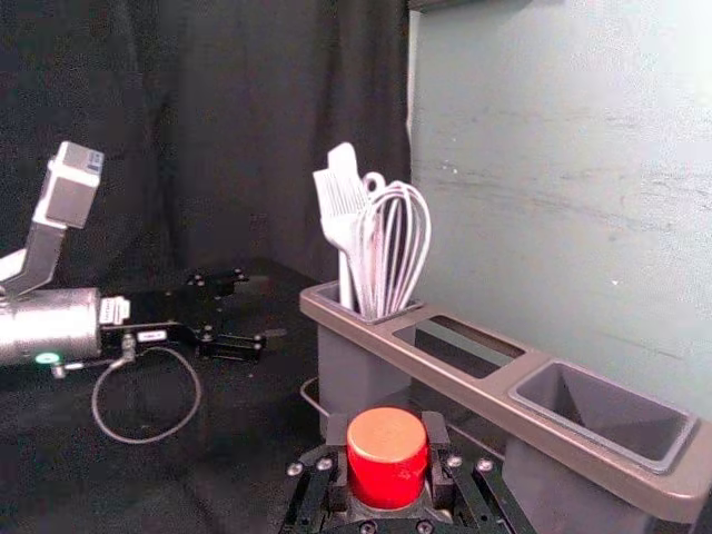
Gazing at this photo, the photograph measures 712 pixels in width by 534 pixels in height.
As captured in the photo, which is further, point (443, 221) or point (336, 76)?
point (443, 221)

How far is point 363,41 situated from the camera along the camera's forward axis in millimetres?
844

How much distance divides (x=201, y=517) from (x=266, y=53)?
728mm

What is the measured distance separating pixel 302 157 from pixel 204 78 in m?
0.227

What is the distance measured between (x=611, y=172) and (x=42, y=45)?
0.839m

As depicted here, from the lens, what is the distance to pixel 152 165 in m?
0.731

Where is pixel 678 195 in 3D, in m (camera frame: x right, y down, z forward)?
(0.454, -0.103, 0.611)

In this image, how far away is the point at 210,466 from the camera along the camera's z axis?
14.44 inches

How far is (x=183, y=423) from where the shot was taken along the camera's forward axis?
410mm

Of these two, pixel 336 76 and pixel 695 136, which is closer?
pixel 695 136

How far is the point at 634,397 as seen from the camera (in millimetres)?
201

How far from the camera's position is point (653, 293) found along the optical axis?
2.168ft

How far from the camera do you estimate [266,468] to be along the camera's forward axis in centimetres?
36.6

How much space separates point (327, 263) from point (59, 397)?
2.013 feet

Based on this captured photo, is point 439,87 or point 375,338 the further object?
point 439,87

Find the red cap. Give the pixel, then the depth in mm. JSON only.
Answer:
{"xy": [388, 456], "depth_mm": 131}

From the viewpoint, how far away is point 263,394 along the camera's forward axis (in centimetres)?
46.6

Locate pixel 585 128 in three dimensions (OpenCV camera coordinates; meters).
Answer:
(0.360, -0.218, 0.680)
